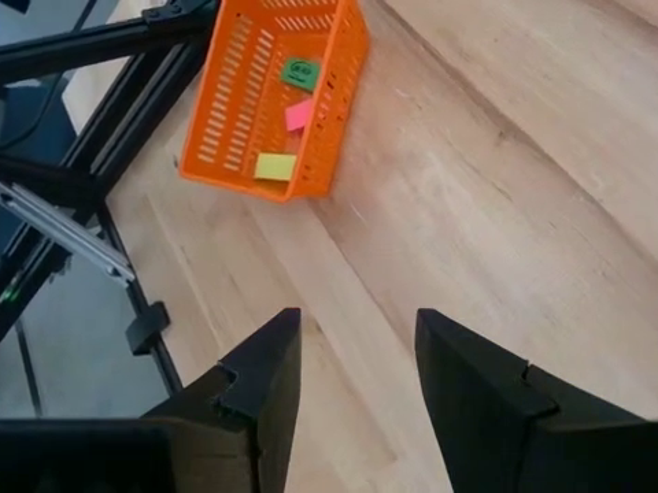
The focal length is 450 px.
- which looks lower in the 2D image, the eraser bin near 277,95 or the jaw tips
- The jaw tips are lower in the 2D image.
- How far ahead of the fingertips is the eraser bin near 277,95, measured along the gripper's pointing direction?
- Around 29.2 centimetres to go.
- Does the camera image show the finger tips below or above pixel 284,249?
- The finger tips appear below pixel 284,249 in the camera image.
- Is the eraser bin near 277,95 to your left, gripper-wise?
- yes
